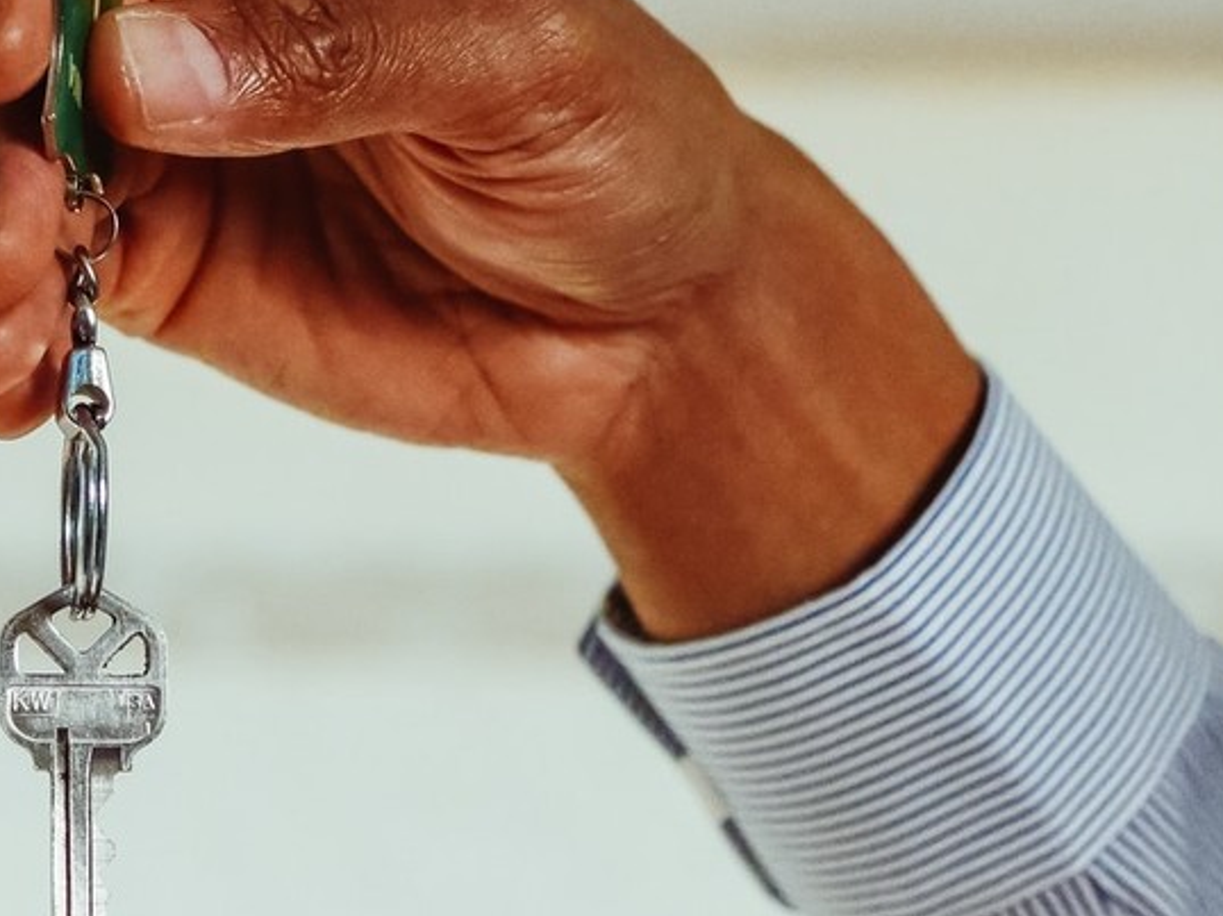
How far does the green keychain fob lie from the point of view of this shot (centimetres)? -> 47.1 centimetres
Grasp planning: width of the shirt cuff (centimetres)? -> 6.2 centimetres
Can you tell me which is farther away, the shirt cuff or the key ring? -> The shirt cuff
How long does the key ring measure from end to end (centimetres)? -> 2.7 centimetres
From this vantage point, how far off is the silver key (centimetres)? -> 48.5 centimetres
